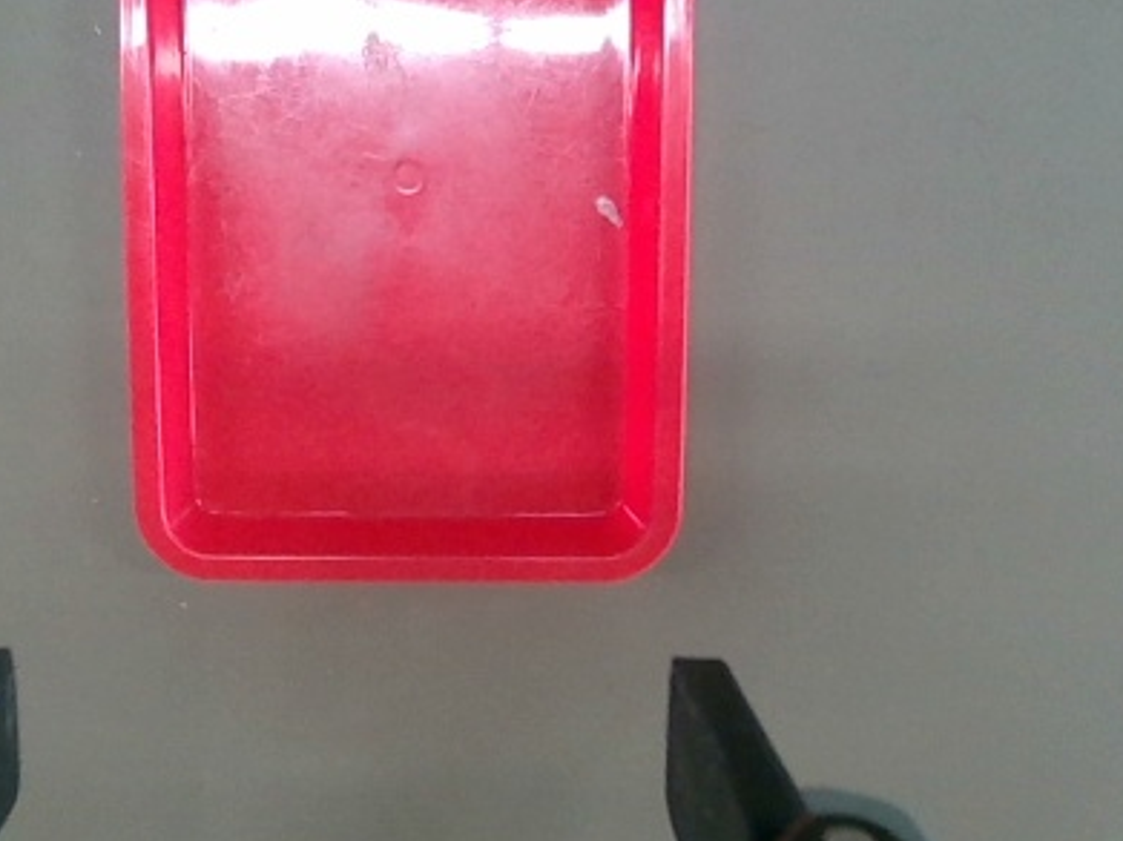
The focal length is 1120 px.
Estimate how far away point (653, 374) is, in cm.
53.3
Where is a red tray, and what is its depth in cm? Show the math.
Position in the image: (409, 93)
Edge pixels: (130, 226), (687, 226)
Size in pixels = 687 − 130 = 557 px
Actual size ≈ 26.1 cm
Depth = focal length × actual size / size in pixels = 1120 × 26.1 / 557 = 52.5 cm
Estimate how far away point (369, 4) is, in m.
0.538
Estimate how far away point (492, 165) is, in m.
0.546
